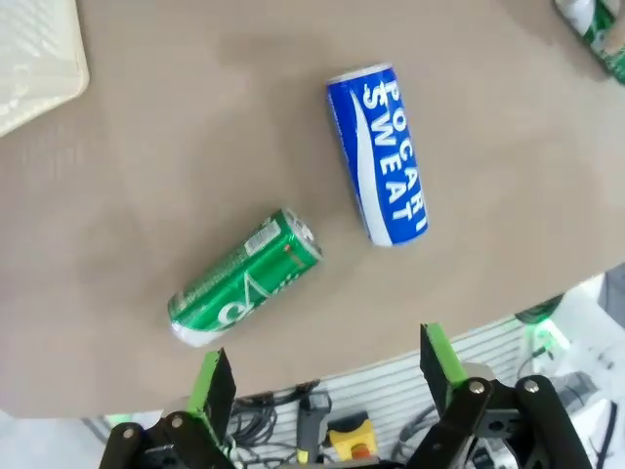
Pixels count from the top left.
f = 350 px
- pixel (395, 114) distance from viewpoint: 23.7 cm
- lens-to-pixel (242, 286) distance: 25.9 cm
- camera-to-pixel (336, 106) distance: 24.1 cm
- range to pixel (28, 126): 20.5 cm
